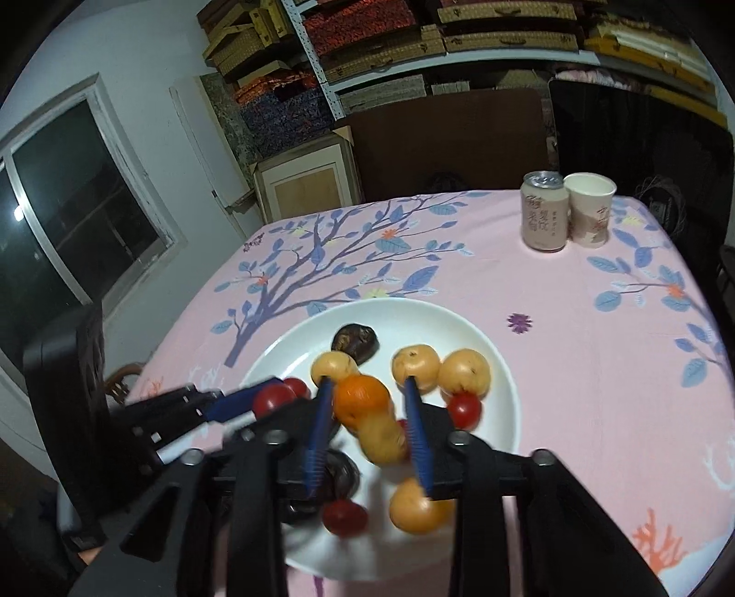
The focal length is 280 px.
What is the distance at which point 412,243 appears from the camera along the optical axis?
401mm

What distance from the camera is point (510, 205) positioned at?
1.274ft

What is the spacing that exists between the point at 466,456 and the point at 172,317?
149.1 centimetres

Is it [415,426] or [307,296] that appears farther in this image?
[307,296]

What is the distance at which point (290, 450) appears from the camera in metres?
0.076

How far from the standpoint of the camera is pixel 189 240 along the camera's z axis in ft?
3.919

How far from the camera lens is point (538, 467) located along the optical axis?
0.061 metres

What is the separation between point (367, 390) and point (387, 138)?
1168 mm

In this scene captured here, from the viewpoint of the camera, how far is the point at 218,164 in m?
1.227

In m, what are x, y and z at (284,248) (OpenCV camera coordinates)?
(-0.166, -0.127, 0.525)

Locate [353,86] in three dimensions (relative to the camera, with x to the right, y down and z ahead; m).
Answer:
(-0.072, -0.996, 0.948)

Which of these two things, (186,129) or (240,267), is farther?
(186,129)

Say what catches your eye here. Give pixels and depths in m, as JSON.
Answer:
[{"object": "yellow-brown fruit", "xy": [381, 436], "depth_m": 0.159}]

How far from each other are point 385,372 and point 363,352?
0.028m

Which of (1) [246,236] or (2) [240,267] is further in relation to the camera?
(1) [246,236]

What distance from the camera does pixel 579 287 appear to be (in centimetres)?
25.2

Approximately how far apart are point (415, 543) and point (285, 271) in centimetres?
42.7

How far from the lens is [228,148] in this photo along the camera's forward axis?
1.249 meters
